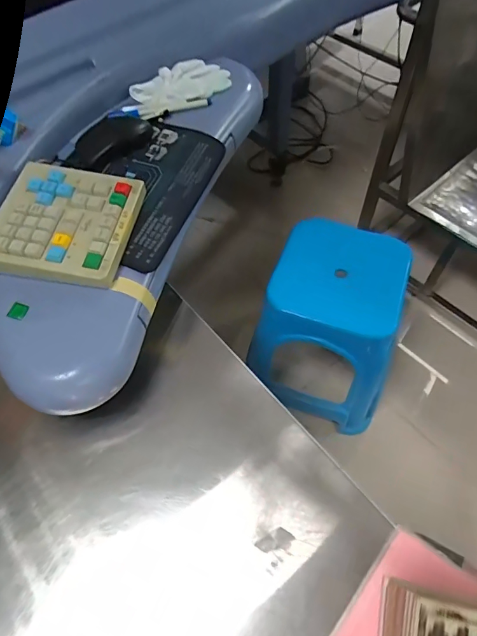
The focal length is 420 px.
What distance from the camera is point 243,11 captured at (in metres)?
1.215

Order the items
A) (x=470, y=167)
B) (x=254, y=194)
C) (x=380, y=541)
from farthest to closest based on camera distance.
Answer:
(x=254, y=194)
(x=470, y=167)
(x=380, y=541)

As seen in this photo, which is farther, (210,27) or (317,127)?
(317,127)

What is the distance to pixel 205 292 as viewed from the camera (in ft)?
4.870

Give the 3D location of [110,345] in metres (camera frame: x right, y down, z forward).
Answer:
(-0.147, 0.031, 0.480)

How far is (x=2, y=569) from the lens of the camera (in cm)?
44.6

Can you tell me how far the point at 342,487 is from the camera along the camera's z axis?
468mm

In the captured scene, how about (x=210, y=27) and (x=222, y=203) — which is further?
(x=222, y=203)

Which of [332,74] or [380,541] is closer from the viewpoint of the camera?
[380,541]

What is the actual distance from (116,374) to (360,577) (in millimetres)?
334

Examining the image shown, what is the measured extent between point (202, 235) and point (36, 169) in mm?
955

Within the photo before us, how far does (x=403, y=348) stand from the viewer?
5.206ft

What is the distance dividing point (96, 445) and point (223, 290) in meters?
1.004

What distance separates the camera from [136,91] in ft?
2.165

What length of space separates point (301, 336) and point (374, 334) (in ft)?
0.483

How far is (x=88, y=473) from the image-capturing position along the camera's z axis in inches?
19.75

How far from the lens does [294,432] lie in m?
0.506

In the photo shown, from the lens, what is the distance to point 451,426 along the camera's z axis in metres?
1.488

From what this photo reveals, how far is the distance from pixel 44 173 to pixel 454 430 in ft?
4.951

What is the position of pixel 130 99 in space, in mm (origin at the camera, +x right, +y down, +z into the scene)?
(-166, -335, 640)

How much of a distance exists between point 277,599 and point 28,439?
328 mm

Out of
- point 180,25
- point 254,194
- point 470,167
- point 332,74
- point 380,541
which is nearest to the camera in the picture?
point 380,541

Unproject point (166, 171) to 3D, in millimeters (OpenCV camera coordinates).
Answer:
(-100, -203, 579)
